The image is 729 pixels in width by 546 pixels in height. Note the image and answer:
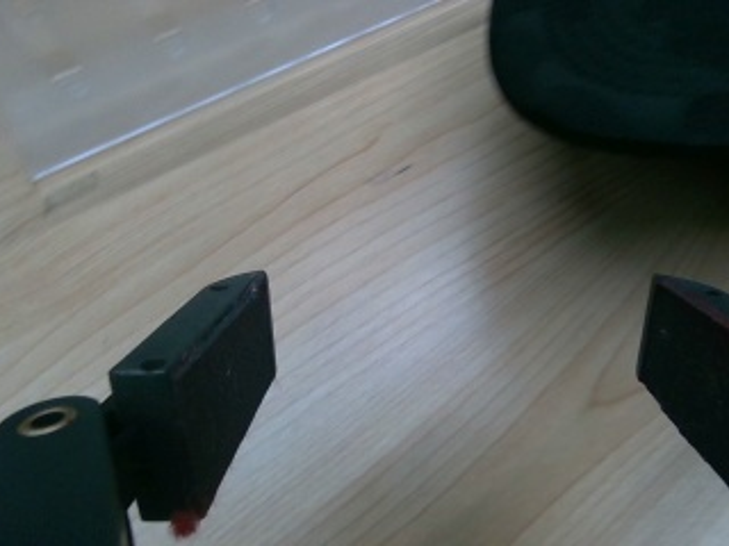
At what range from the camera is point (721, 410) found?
7.3cm

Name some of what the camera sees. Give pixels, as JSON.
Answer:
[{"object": "cap", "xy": [702, 69]}]

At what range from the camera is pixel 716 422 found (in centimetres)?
7.4

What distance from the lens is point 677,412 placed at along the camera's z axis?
8.3cm

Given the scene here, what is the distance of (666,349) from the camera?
8.6 cm

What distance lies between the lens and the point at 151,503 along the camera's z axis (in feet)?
0.236

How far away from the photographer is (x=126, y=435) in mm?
67

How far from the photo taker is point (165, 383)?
6.7 centimetres

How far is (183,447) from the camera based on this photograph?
0.229 feet

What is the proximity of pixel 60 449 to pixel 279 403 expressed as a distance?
0.121 m

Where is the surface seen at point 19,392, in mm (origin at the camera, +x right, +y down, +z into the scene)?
(-103, 36, 158)

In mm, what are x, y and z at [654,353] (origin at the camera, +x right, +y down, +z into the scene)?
(55, 15, 89)
